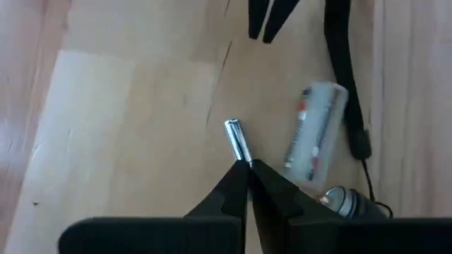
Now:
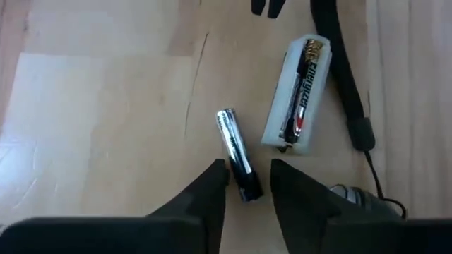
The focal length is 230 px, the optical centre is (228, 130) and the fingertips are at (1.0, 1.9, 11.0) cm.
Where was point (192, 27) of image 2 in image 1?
[216, 39]
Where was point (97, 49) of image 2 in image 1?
[128, 52]
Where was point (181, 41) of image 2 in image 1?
[206, 50]
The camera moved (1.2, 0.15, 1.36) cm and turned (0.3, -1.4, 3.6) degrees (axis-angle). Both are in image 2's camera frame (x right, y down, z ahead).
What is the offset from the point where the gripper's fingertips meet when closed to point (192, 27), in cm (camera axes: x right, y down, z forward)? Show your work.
Match in image 1: (216, 39)
Lens distortion: small
Corrected for the turn = (216, 39) rotated by (-0.3, 1.4, -3.6) degrees = (216, 41)
Parallax in x = 216 − 192 = 24 px
Pixels from centre = 216 − 228 = -12 px
Depth = (focal length × move right − pixels from centre × move ahead) ÷ parallax = (230 × 1.2 − (-12) × 1.36) ÷ 24 = (276 − (-16.32)) ÷ 24 = 292.32 ÷ 24 = 12.2 cm
Right of the camera = (x − centre x) × depth ÷ focal length = (192 − 228) × 12.2 ÷ 230 = -1.9 cm
Down from the camera = (y − centre y) × depth ÷ focal length = (27 − 130) × 12.2 ÷ 230 = -5.5 cm
From the fingertips = (right, down, depth) − fingertips = (-1.9, -5.5, 12.2) − (1.0, 1.9, 11.0) = (-2.9, -7.4, 1.2) cm
If I closed now, would that point be between the fingertips? no
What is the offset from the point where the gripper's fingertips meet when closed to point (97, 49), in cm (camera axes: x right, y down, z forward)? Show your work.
Match in image 1: (128, 52)
Lens distortion: small
Corrected for the turn = (128, 52) rotated by (-0.3, 1.4, -3.6) degrees = (130, 60)
Parallax in x = 130 − 97 = 33 px
Pixels from centre = 130 − 228 = -98 px
Depth = (focal length × move right − pixels from centre × move ahead) ÷ parallax = (230 × 1.2 − (-98) × 1.36) ÷ 33 = (276 − (-133.28)) ÷ 33 = 409.28 ÷ 33 = 12.4 cm
Right of the camera = (x − centre x) × depth ÷ focal length = (97 − 228) × 12.4 ÷ 230 = -7.1 cm
Down from the camera = (y − centre y) × depth ÷ focal length = (49 − 130) × 12.4 ÷ 230 = -4.4 cm
From the fingertips = (right, down, depth) − fingertips = (-7.1, -4.4, 12.4) − (1.0, 1.9, 11.0) = (-8.1, -6.3, 1.4) cm
If I closed now, would that point be between the fingertips? no
